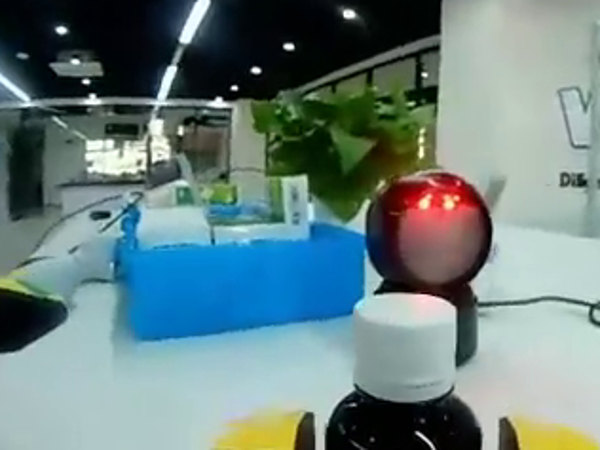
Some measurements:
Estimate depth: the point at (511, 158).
Roughly 2608 millimeters
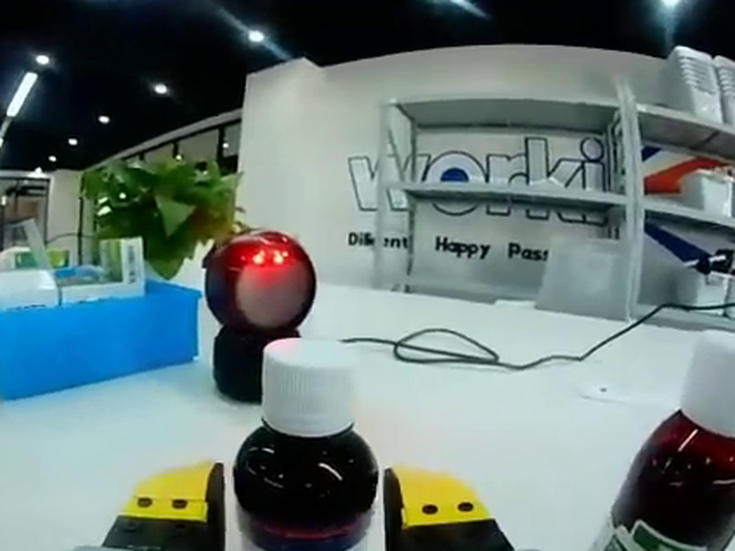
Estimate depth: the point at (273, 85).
Roughly 3040 millimeters
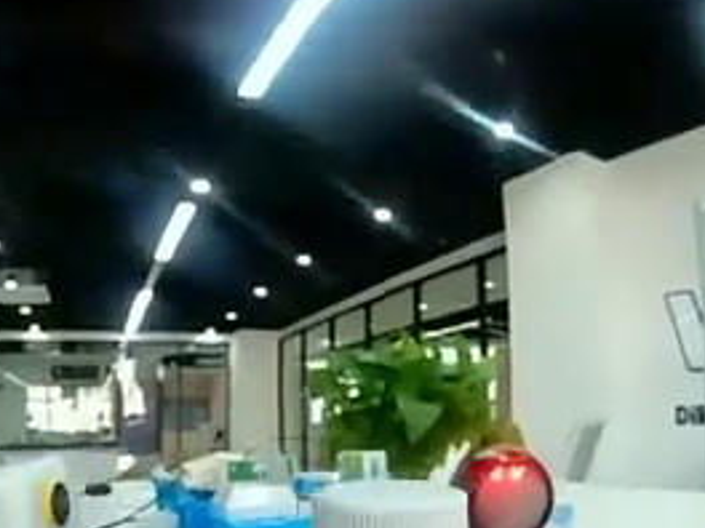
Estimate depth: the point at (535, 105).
Roughly 3335 millimeters
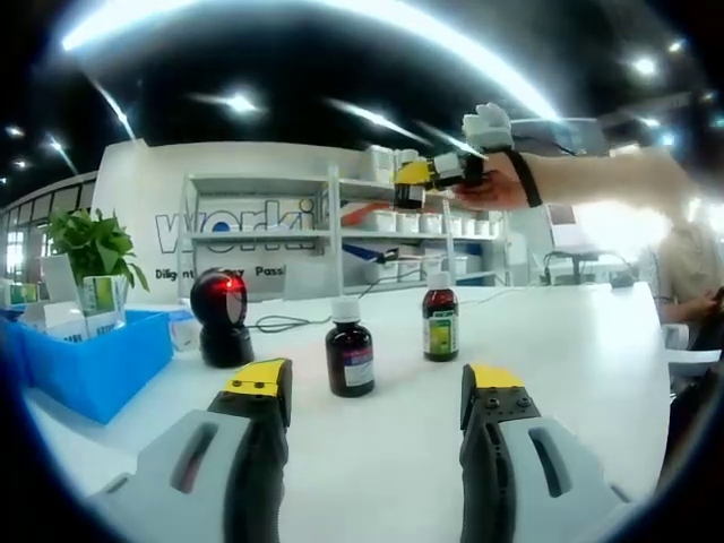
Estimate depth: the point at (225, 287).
Roughly 279 millimeters
